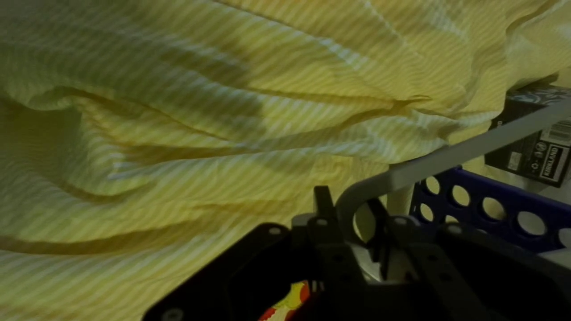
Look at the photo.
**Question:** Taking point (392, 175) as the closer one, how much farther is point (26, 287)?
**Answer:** ~5.6 centimeters

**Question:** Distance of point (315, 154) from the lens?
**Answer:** ~25.4 centimeters

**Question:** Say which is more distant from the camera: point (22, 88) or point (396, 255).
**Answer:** point (22, 88)

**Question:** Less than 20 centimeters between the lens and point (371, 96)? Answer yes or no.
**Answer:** no

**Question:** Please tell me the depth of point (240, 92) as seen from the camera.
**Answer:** ~24.0 centimeters

